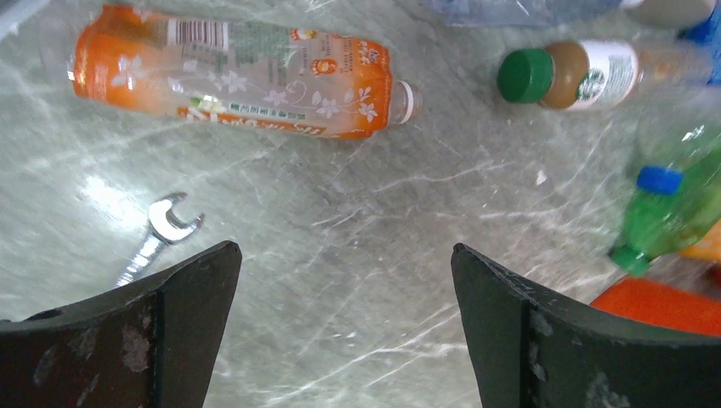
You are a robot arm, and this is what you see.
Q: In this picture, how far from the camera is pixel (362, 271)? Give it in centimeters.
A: 30.8cm
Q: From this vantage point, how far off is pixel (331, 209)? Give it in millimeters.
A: 290mm
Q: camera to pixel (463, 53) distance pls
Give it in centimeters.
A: 29.1cm
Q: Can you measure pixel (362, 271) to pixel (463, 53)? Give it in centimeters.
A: 19.5cm
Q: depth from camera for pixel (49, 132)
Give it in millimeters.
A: 230mm
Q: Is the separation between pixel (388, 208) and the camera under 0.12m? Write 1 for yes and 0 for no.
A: 0
